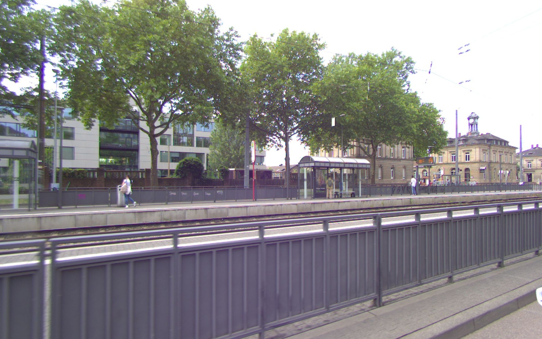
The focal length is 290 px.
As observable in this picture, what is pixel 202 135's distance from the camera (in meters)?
71.3

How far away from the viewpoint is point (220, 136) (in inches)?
2027

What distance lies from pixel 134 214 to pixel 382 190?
69.4 ft

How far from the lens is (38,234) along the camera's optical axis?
9242 mm

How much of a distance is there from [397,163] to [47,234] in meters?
56.4

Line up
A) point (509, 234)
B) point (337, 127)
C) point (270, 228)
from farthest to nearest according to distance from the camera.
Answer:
point (337, 127)
point (270, 228)
point (509, 234)

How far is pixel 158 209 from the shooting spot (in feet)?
39.8

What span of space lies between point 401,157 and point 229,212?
5099 centimetres

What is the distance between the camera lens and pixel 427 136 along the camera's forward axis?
36.4m

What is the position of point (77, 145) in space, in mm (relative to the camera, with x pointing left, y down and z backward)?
(38800, -4643, -57953)

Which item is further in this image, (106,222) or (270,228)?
(106,222)

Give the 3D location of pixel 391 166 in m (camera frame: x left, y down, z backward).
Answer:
(-22.84, -0.48, -55.70)

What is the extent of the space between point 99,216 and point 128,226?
52.3 inches

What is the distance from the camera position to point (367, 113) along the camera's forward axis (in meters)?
32.5

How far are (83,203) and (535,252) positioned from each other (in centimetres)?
1674

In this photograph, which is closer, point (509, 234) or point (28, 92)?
point (509, 234)

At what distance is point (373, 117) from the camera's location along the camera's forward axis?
32352 mm

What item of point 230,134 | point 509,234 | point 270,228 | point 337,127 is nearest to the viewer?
point 509,234

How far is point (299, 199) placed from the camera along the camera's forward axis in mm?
17840

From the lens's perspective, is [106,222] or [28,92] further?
[28,92]

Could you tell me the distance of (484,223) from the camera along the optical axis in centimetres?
431

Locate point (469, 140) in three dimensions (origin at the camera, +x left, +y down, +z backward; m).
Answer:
(-50.10, -7.07, -74.34)

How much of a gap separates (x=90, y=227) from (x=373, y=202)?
15680mm
